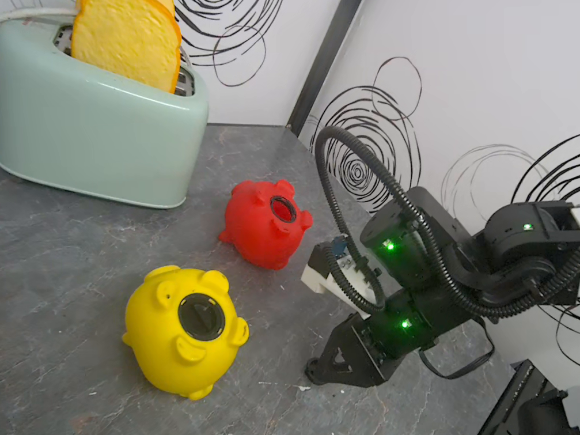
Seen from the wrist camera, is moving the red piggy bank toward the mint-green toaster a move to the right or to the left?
Left.
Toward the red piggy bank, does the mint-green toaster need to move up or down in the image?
Down.
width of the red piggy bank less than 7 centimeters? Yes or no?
No.
